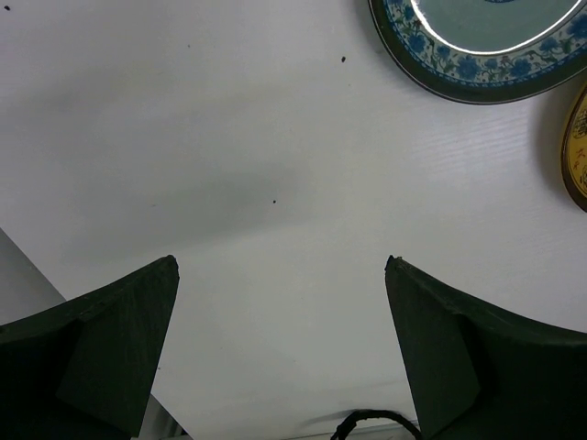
Drag the blue patterned plate at column 471, row 50 horizontally toward the nearest side edge of the frame. Which of its sides is at the back, right or left? -> Left
Does the blue patterned plate at column 471, row 50 appear somewhere other than left of the photo's centre? -> Yes
